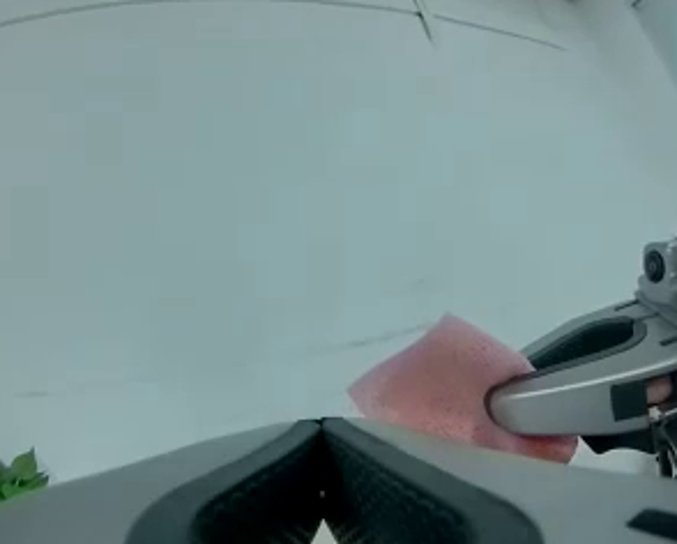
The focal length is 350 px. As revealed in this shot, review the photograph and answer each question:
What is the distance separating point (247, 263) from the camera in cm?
76.8

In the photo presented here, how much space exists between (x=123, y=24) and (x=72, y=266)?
69.4 cm

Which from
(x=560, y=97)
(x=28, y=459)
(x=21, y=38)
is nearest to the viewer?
(x=28, y=459)

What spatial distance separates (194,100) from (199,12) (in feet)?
1.041

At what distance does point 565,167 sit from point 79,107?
1555 millimetres

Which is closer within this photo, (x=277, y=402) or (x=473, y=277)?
(x=277, y=402)

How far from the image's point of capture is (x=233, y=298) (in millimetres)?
748

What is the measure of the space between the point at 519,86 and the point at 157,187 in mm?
1268

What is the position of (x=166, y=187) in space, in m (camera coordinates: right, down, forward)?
(-0.395, -0.194, 0.733)

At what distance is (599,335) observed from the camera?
182 millimetres

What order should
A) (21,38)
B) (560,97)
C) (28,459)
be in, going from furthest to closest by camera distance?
1. (560,97)
2. (21,38)
3. (28,459)

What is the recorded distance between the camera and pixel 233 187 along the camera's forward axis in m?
0.780

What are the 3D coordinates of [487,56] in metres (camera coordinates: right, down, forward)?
(0.557, -0.783, 1.106)

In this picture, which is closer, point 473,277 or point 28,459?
point 28,459

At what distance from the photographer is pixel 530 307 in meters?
0.992

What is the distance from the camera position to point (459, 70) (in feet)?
3.438

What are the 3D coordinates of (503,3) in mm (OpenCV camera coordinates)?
(726, -1135, 1192)

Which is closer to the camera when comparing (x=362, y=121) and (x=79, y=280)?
(x=79, y=280)

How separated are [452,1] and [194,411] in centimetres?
157.7

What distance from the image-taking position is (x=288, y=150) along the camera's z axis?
0.833 m

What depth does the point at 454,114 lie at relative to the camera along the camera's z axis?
1.006 meters

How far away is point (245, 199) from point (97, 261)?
366 mm

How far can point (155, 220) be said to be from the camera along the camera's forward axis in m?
0.717
